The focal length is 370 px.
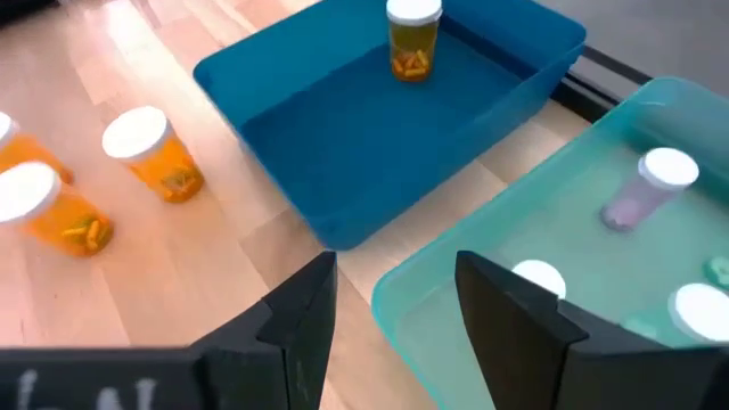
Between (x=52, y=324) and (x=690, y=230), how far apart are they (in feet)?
1.47

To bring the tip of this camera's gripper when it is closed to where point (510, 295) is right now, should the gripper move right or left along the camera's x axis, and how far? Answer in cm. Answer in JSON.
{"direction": "right", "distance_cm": 1.9}

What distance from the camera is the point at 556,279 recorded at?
180mm

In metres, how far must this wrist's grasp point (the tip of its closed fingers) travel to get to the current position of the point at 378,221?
0.15

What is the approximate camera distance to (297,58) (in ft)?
1.11

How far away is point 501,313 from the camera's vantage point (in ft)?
0.26

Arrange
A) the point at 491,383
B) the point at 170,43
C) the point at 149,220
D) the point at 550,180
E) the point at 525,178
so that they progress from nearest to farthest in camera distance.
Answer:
1. the point at 491,383
2. the point at 525,178
3. the point at 550,180
4. the point at 149,220
5. the point at 170,43

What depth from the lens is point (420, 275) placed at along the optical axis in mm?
219

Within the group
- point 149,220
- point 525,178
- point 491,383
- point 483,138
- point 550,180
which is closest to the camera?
point 491,383

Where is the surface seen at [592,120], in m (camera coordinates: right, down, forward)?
(0.191, -0.071, 0.307)

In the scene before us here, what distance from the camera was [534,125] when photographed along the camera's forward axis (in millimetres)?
314

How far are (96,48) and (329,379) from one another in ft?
1.51

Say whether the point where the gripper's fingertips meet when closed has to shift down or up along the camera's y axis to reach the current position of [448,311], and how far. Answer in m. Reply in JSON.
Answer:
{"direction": "down", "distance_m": 0.050}

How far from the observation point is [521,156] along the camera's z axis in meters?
0.30

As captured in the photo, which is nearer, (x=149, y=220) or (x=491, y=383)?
(x=491, y=383)

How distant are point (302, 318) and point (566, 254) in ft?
0.79

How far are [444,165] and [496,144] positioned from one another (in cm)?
7.3

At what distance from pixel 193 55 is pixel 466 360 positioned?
407mm

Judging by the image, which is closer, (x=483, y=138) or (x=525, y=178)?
(x=525, y=178)

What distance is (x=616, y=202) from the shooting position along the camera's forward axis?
250mm

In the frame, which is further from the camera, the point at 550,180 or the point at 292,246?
the point at 292,246

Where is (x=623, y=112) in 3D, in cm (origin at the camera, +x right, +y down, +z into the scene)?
(17.4, -6.3, 24.7)

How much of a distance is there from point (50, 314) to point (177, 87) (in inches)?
9.29

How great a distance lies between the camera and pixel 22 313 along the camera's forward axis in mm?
264

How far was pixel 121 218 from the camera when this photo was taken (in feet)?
0.99

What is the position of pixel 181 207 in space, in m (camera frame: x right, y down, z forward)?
(-0.148, 0.002, 0.302)

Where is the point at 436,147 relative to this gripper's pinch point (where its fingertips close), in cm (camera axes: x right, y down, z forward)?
(3.4, -5.4, 11.9)
